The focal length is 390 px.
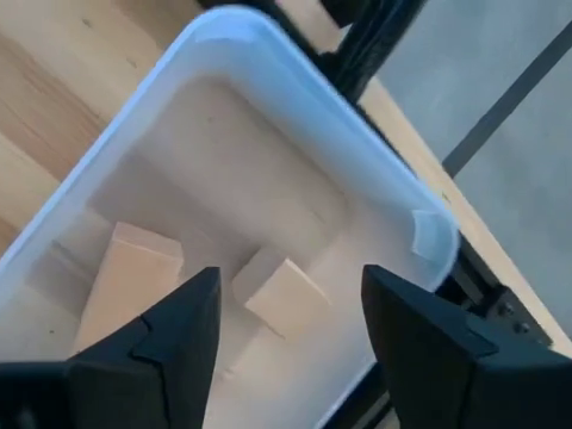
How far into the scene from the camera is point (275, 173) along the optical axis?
19.5 centimetres

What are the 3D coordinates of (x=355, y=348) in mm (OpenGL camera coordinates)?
(41, -80, -234)

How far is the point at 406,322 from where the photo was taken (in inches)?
3.19

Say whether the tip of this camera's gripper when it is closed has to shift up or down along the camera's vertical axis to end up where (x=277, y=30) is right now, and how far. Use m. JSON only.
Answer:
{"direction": "up", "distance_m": 0.076}

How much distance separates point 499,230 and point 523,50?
65.6 cm

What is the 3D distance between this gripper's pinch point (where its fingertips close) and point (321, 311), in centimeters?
8.0

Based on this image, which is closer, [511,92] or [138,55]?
[138,55]

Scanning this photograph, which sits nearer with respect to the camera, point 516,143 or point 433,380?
point 433,380

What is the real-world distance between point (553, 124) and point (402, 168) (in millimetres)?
1730

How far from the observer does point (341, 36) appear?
7.26 inches

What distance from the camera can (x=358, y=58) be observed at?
0.554 ft

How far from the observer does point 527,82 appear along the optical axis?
1.453 meters

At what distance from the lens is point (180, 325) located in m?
0.070

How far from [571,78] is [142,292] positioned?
1853mm

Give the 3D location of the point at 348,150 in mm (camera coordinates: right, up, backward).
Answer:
(25, 26, -157)

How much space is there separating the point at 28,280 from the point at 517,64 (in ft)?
5.485

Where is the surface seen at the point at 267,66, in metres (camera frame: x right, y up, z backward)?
(-0.007, 0.051, -0.134)

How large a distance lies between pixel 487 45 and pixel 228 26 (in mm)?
1525

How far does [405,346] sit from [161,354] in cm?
4.9

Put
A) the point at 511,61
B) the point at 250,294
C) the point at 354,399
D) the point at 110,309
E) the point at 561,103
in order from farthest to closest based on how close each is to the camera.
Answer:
the point at 561,103 → the point at 511,61 → the point at 354,399 → the point at 250,294 → the point at 110,309

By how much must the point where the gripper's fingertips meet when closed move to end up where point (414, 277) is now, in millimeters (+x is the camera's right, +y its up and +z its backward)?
(53, -9, -65)

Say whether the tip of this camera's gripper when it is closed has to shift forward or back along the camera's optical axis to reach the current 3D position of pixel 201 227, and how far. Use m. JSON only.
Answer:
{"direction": "forward", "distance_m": 0.079}

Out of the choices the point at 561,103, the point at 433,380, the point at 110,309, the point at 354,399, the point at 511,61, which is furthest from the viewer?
the point at 561,103

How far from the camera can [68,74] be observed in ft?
0.513

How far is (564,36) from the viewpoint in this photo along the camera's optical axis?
1.471 metres

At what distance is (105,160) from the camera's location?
0.548ft

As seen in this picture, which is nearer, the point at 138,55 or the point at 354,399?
the point at 138,55
